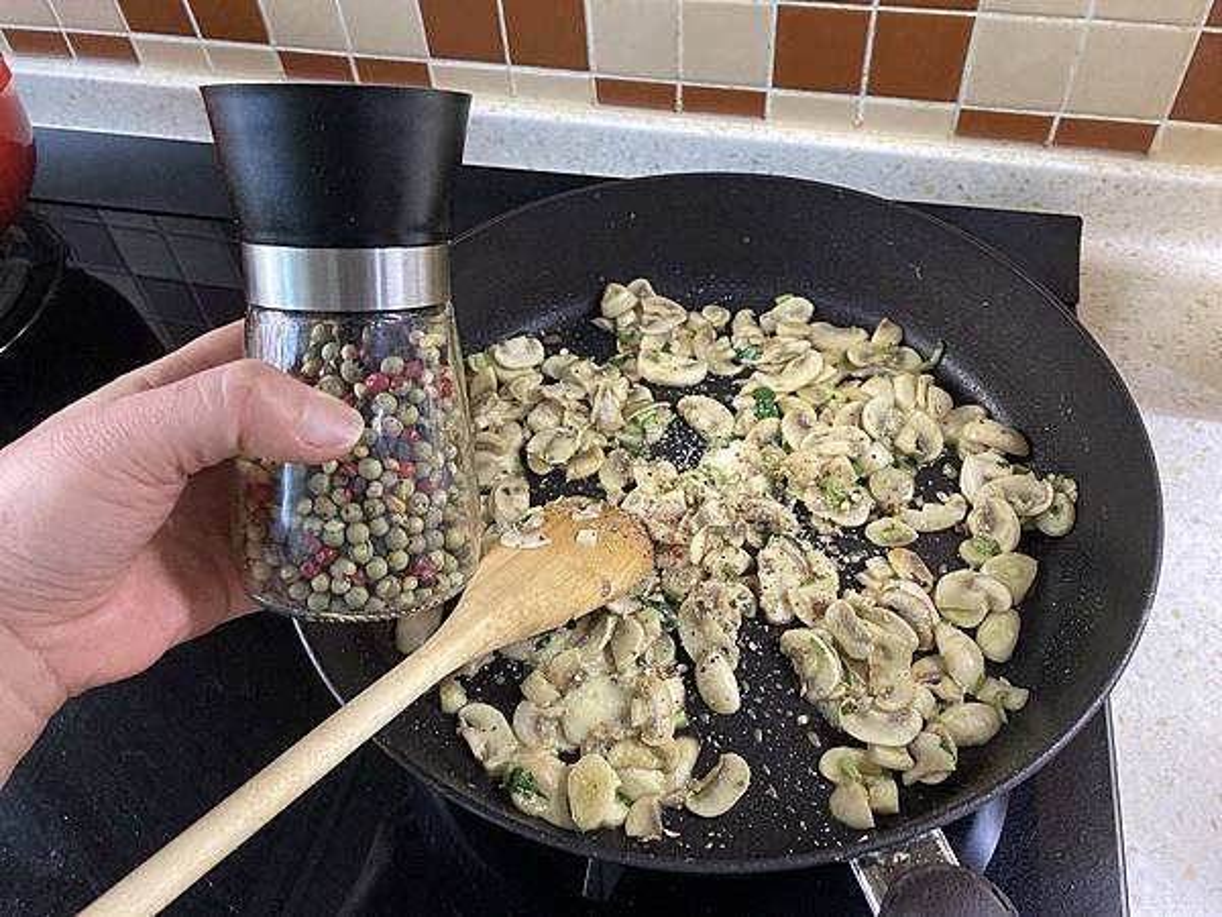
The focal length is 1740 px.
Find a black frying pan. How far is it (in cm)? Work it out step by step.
Location: (976, 365)
Edges: (609, 188), (1025, 775)
Span in the image = √((1025 - 609)² + (775 - 188)²) = 719 px
Real span ≈ 23.9 cm
Depth = focal length × real span / span in the image = 1740 × 23.9 / 719 = 57.8 cm
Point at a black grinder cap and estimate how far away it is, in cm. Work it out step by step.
Location: (339, 162)
Edges: (216, 151), (455, 170)
Span in the image = √((455 - 216)² + (170 - 151)²) = 240 px
Real span ≈ 5.8 cm
Depth = focal length × real span / span in the image = 1740 × 5.8 / 240 = 42.0 cm
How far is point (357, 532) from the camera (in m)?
0.457
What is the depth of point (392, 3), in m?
0.631
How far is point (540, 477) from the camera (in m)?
0.579
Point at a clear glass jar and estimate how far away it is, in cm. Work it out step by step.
Location: (379, 483)
Edges: (347, 618), (383, 312)
Span in the image = √((383 - 347)² + (618 - 312)²) = 308 px
Real span ≈ 8.1 cm
Depth = focal length × real span / span in the image = 1740 × 8.1 / 308 = 45.8 cm
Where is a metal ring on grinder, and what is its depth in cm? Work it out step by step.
Location: (347, 278)
Edges: (247, 278), (449, 278)
Span in the image = 449 - 247 = 202 px
Real span ≈ 5.1 cm
Depth = focal length × real span / span in the image = 1740 × 5.1 / 202 = 43.9 cm
